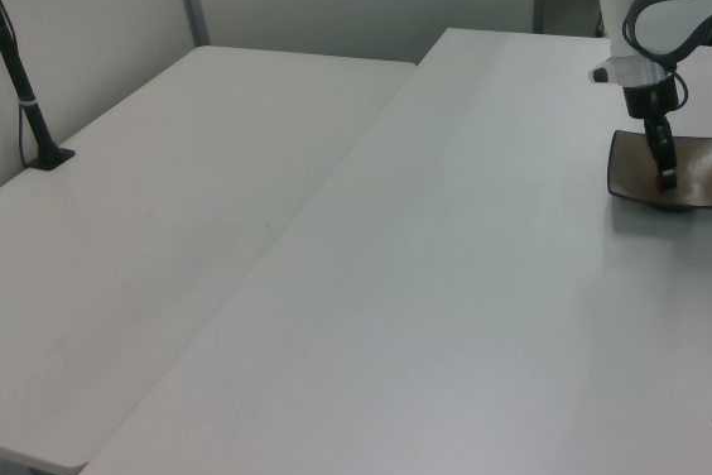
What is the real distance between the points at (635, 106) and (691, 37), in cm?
19.8
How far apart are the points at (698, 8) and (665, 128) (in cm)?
23.9
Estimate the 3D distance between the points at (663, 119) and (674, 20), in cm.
21.6
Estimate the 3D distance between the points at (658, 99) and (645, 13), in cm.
18.9
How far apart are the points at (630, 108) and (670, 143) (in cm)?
8.4
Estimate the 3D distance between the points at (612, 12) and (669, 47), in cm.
14.3
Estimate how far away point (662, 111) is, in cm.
115.2
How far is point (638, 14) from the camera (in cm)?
100.0
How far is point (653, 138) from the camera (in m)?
1.183
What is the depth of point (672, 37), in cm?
97.9
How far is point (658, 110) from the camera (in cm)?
115.0
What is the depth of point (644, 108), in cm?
115.5
